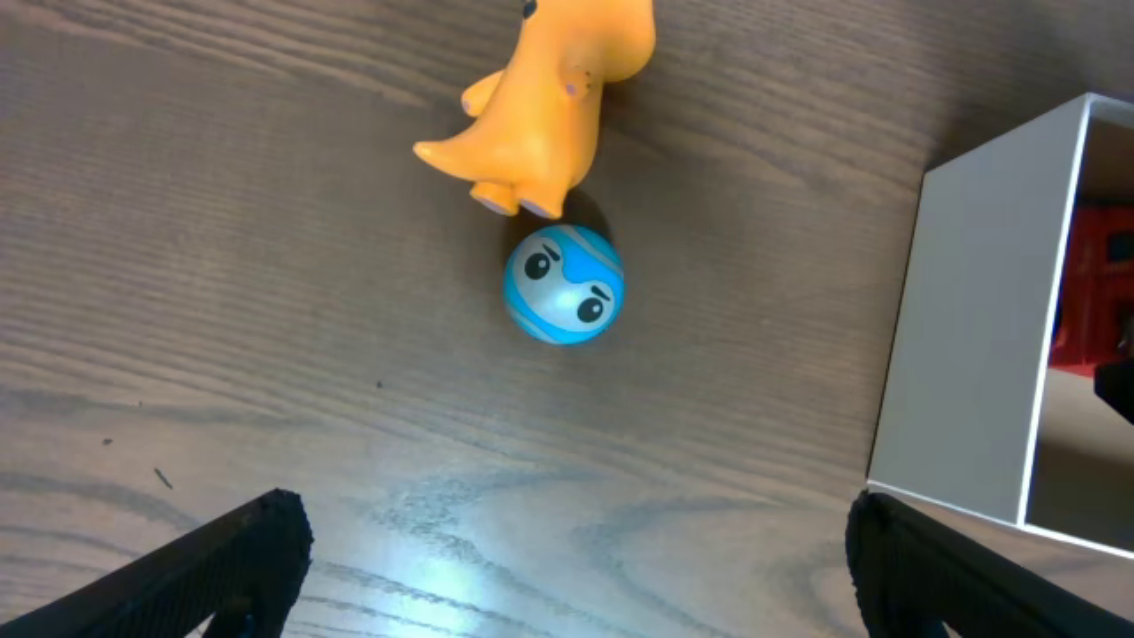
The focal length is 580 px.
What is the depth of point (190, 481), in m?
0.292
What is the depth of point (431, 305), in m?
0.310
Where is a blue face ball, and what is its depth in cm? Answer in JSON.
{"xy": [564, 289], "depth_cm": 25.6}
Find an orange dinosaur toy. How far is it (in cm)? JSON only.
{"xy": [521, 151], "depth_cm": 26.3}
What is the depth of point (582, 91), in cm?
26.6
